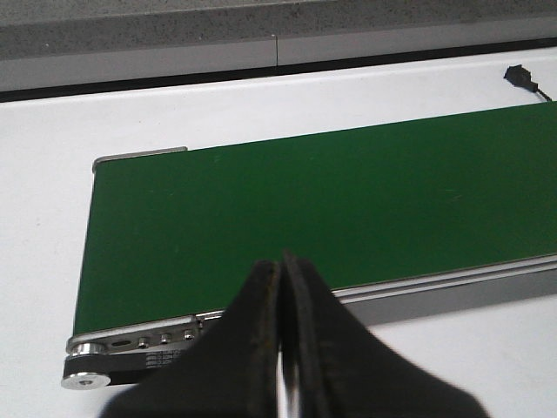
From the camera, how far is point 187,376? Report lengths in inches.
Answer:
2.6 in
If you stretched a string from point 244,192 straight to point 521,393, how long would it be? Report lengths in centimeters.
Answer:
24.7 cm
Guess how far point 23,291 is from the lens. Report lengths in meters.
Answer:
0.362 m
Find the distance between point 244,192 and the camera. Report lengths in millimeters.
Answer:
339 mm
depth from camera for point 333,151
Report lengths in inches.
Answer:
14.3 in
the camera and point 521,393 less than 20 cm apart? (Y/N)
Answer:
N
